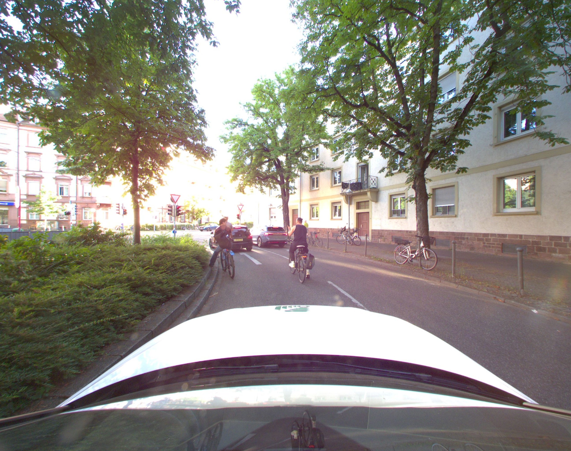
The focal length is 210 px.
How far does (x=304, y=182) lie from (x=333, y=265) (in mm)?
16606

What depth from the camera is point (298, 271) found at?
5.90 meters

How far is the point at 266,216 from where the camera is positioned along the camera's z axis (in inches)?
1099

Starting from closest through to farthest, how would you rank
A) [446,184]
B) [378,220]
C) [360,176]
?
[446,184]
[378,220]
[360,176]

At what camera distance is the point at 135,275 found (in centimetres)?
354

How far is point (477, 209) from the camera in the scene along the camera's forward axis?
33.0 ft

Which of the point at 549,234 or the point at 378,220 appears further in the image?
the point at 378,220

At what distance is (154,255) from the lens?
4969 millimetres

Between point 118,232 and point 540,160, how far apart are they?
17.0 m

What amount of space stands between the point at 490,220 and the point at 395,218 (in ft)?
17.3

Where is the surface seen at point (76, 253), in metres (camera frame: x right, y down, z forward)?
(-4.66, 0.64, 4.67)

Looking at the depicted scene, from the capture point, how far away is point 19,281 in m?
3.01

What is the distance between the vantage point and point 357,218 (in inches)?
704

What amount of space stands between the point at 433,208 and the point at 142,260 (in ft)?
45.3

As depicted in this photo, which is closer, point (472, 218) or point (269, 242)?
point (472, 218)

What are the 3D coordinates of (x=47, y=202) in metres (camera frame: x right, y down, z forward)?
(-34.15, -2.97, 30.11)

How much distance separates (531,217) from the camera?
8.22 meters

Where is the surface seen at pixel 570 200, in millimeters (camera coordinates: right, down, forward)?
(9496, -801, 7235)

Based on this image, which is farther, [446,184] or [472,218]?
[446,184]

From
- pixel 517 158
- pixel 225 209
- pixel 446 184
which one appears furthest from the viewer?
pixel 225 209

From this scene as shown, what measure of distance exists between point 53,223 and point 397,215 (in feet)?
156

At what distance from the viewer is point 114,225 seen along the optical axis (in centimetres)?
3628

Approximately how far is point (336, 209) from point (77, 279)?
62.9 ft
